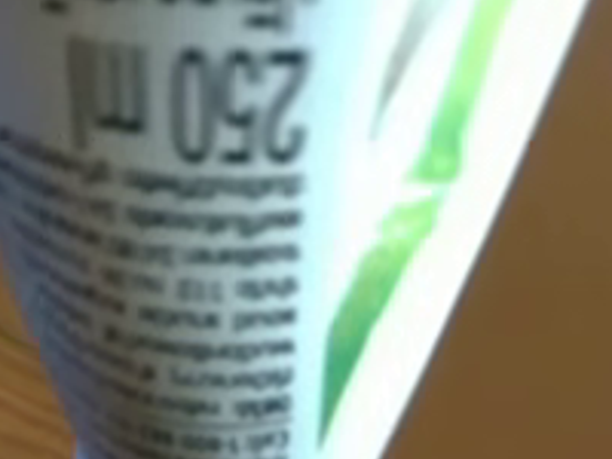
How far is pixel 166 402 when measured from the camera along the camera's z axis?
0.200 feet

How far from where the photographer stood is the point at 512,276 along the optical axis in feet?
1.250

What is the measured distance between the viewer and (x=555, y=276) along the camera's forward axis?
0.382 m

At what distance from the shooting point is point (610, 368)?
1.438 ft

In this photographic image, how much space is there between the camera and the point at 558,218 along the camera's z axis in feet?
1.151
